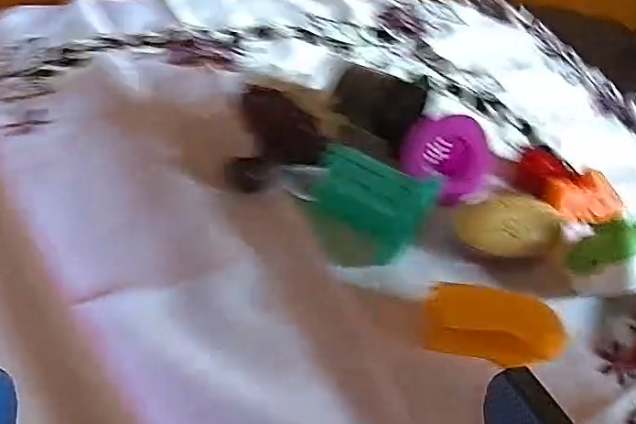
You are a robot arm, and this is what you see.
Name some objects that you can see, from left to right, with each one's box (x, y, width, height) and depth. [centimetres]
1. green plastic toy: [312, 145, 130, 120], 28.6 cm
2. purple round toy: [400, 114, 95, 91], 31.6 cm
3. yellow toy potato: [453, 193, 109, 65], 27.8 cm
4. orange plastic toy: [541, 169, 83, 55], 31.0 cm

